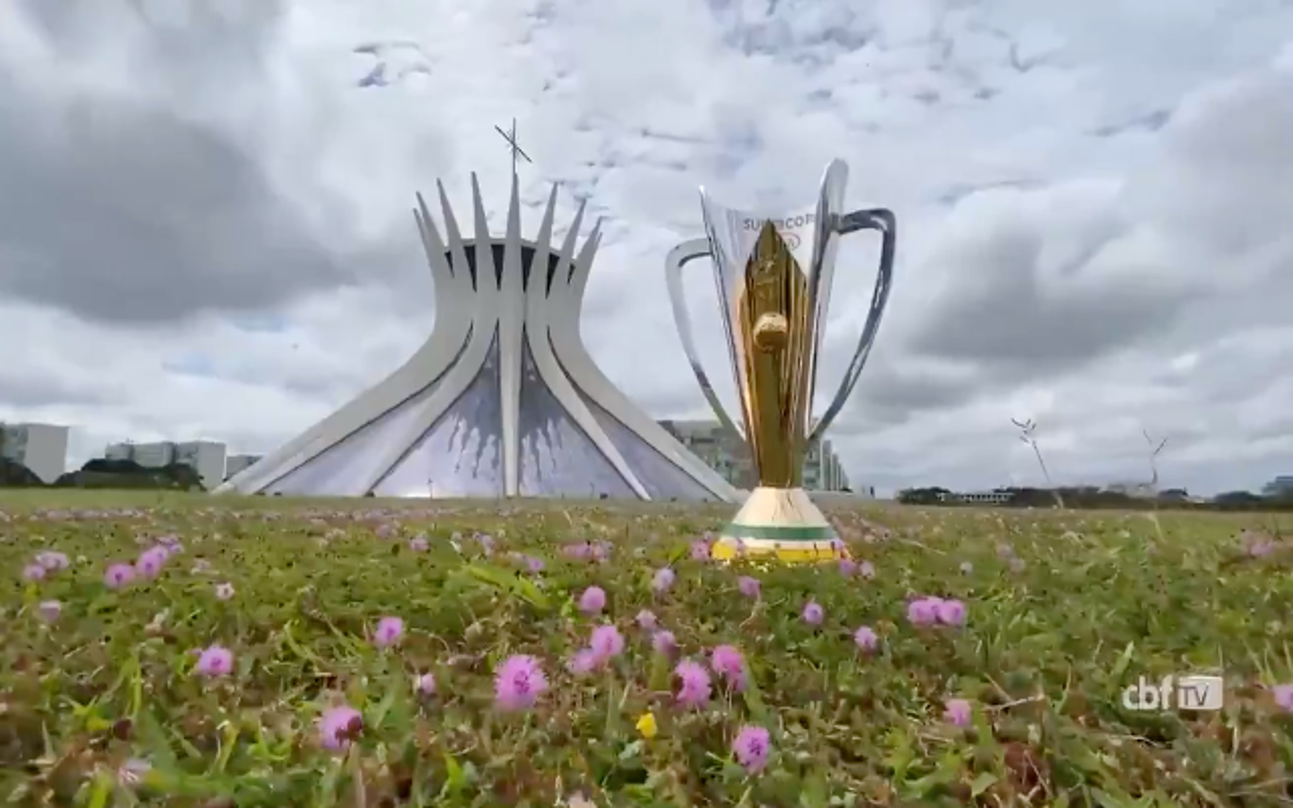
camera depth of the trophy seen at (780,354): 5 ft
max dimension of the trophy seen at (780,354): 2 ft
